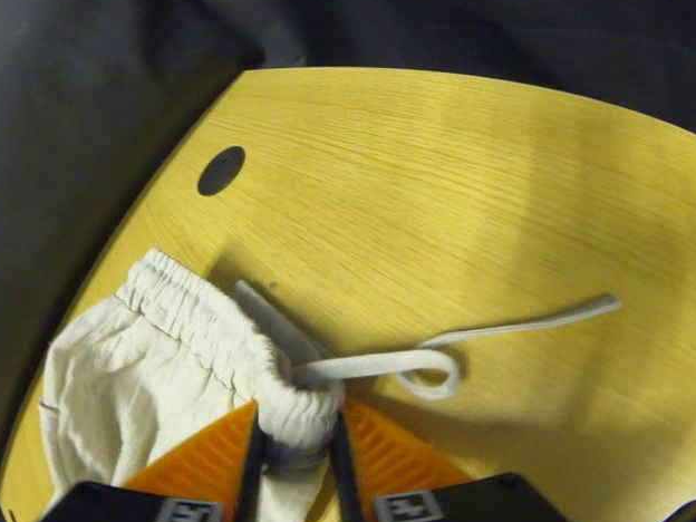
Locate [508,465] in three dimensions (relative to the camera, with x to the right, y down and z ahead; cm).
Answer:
(7.5, 10.1, 12.2)

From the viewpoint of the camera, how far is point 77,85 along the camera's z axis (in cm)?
24.8

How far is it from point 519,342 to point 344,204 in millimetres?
141

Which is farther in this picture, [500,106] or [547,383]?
[500,106]

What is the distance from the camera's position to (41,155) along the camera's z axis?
251 mm

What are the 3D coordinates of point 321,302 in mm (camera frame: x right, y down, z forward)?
(-15, 27, 202)

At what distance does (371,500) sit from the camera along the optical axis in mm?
75

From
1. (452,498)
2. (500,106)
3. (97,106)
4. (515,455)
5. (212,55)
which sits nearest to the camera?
(452,498)

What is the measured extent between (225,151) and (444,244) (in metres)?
0.248

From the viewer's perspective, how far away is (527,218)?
167 mm

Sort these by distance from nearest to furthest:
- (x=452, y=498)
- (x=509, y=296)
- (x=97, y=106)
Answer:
(x=452, y=498) < (x=509, y=296) < (x=97, y=106)

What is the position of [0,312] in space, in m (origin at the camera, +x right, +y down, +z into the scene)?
(-0.400, 0.076, 0.263)

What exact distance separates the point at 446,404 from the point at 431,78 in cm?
25.2

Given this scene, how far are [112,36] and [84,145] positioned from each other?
0.492 ft

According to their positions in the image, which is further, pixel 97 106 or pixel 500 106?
pixel 97 106

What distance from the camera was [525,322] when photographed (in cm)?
14.8

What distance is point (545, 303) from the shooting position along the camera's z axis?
0.482 ft

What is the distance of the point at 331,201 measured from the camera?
0.759ft

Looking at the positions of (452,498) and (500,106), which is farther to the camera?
(500,106)

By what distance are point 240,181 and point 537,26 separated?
50.4 centimetres

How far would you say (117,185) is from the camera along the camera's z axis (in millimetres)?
338

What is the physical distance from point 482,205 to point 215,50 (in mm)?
398

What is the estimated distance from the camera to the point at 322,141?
26.3 centimetres
